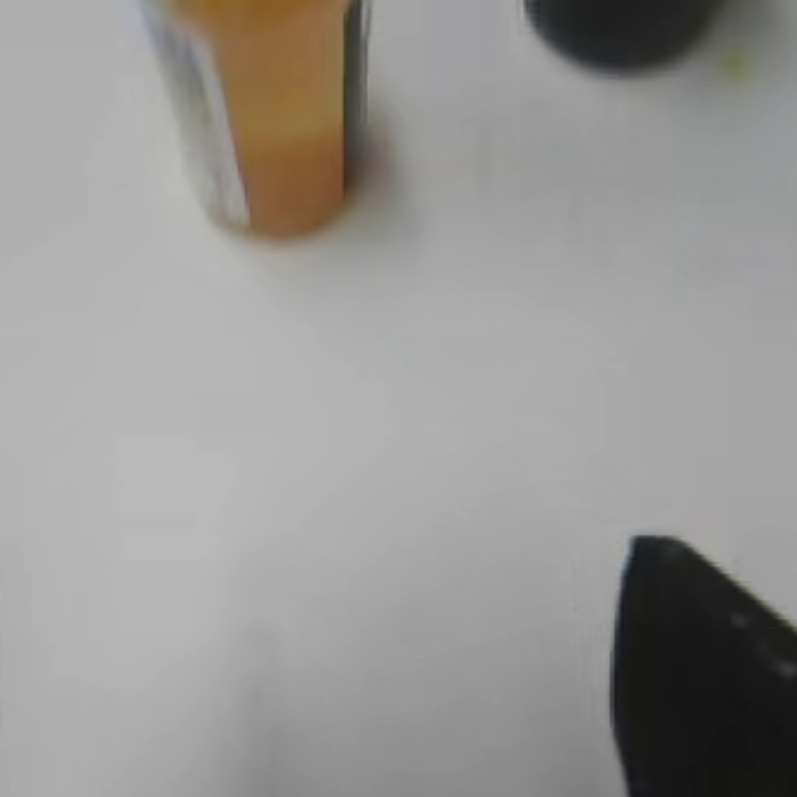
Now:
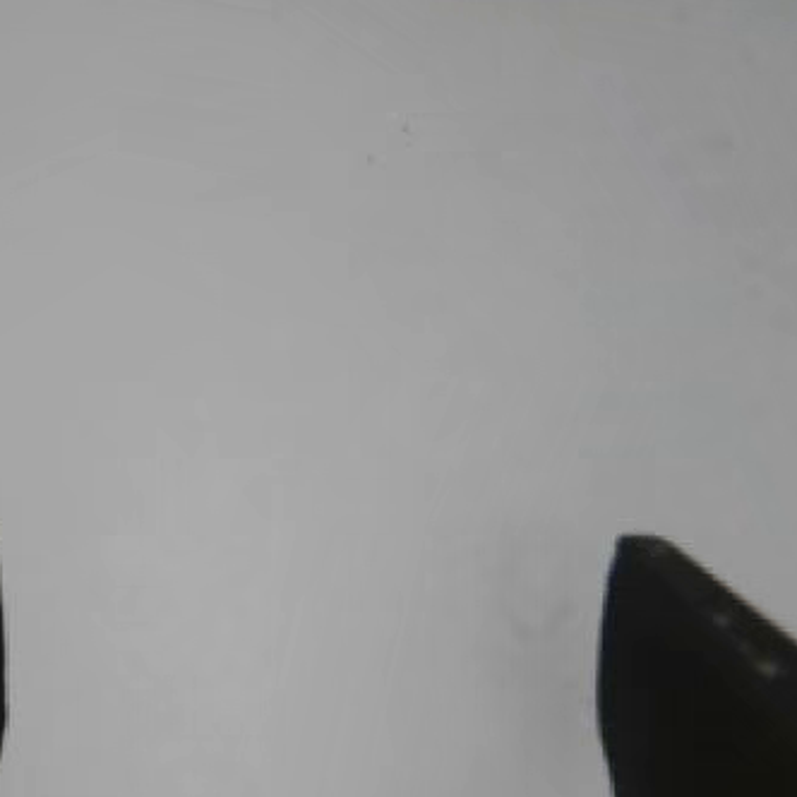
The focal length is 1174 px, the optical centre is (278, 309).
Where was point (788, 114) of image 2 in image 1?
hidden
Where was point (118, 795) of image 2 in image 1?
out of view
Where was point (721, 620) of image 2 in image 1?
on the gripper
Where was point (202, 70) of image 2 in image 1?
out of view
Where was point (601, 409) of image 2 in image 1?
out of view
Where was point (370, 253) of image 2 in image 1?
out of view
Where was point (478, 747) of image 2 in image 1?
out of view
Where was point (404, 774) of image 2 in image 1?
out of view
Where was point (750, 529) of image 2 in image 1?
out of view
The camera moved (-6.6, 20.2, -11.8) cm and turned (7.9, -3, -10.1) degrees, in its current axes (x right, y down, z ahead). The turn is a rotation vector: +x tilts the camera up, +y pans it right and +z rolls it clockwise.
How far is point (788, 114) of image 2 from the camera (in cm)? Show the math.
In image 1: hidden, so can't triangulate
Estimated depth ≈ 38.9 cm
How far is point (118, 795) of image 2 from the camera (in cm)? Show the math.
In image 1: out of view, so can't triangulate
Estimated depth ≈ 28.9 cm
